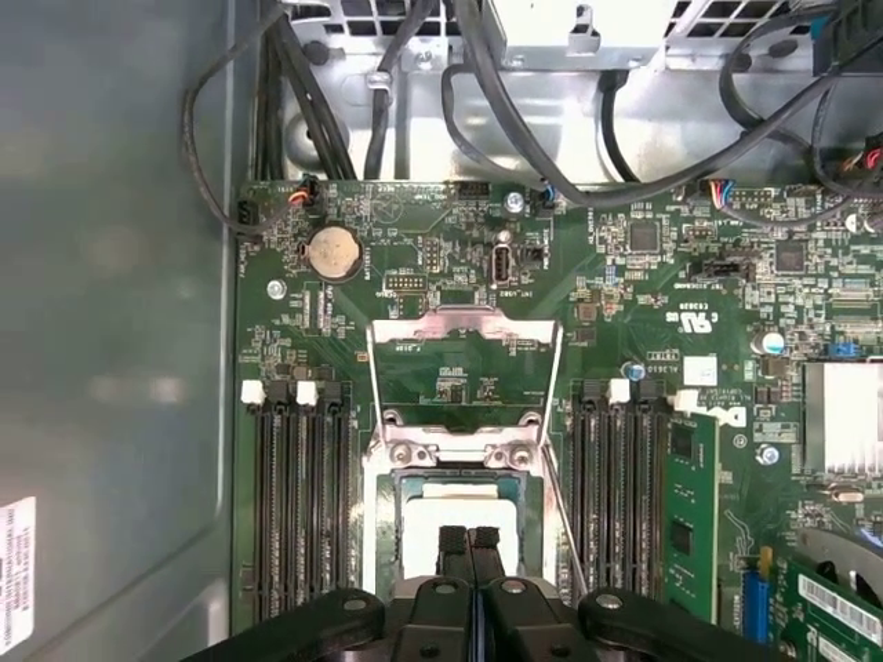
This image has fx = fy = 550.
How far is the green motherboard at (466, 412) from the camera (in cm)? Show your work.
Actual span ≈ 22.3 cm
Edges: (240, 402), (837, 429)
Apparent span = √((837 − 240)² + (429 − 402)²) = 598 px
Distance from the camera = focal length × actual span ÷ apparent span = 550 × 22.3 ÷ 598 = 20.5 cm
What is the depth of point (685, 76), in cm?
23.3
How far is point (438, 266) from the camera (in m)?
0.218
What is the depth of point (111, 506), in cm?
14.3
